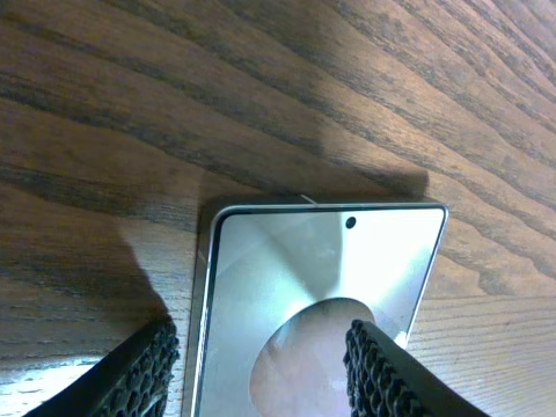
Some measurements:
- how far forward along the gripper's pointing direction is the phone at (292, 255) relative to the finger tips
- 1 cm.
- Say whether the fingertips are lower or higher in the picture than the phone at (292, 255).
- Lower.
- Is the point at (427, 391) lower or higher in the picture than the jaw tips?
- Lower.
